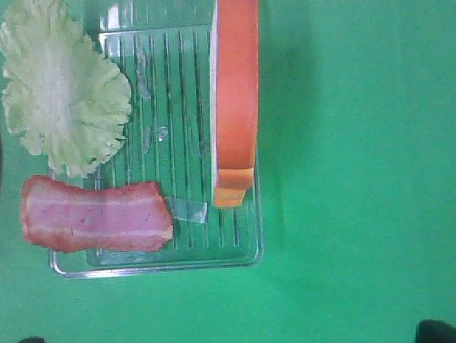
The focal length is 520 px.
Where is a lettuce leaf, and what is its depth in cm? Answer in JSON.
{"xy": [68, 94], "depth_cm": 34.9}
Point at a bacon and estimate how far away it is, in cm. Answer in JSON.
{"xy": [66, 218], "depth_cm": 33.7}
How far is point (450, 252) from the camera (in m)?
0.35
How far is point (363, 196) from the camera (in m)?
0.36
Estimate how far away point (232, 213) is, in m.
0.37
